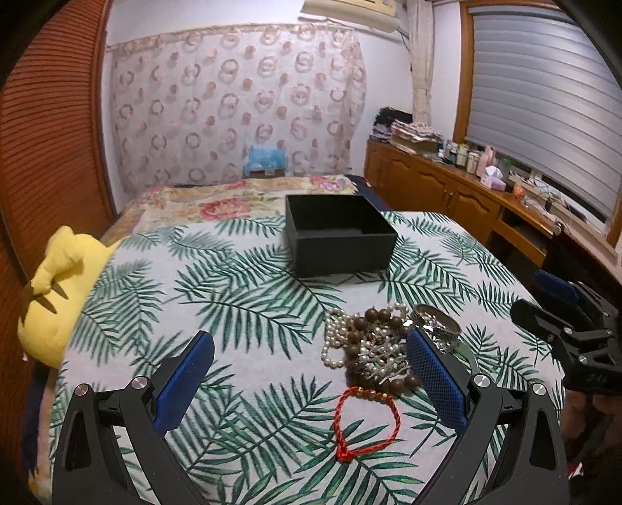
**For this photo, is the point at (112, 281) or the point at (366, 423) closer to the camera? Reply in plain English.**
Between the point at (112, 281) and the point at (366, 423), the one more in the foreground is the point at (366, 423).

**Am I right that the point at (404, 417) is closer to the camera than the point at (238, 226), or not? Answer yes or no.**
Yes

**Report the depth value at the point at (359, 285). Answer in centimetres. Reply in plain English.**
The point at (359, 285) lies at roughly 28.8 centimeters from the camera.

**How far is the point at (165, 312) from where the picture was taken? Answer in centimetres. Reply in plain English.**
The point at (165, 312) is at a depth of 22.8 centimeters.

**Let me check the distance from the point at (366, 423) to the point at (165, 312). Answer in centimetres. Reply in plain English.**
The straight-line distance between the point at (366, 423) and the point at (165, 312) is 23.1 centimeters.

**Depth of the point at (478, 194) from the viewer? Answer in centimetres. Reply in plain English.**
Measured from the camera, the point at (478, 194) is 107.6 centimeters away.

**Let me check the distance from the point at (478, 194) to the point at (359, 285). Answer in centimetres. Reply in plain English.**
The straight-line distance between the point at (478, 194) and the point at (359, 285) is 126.4 centimeters.

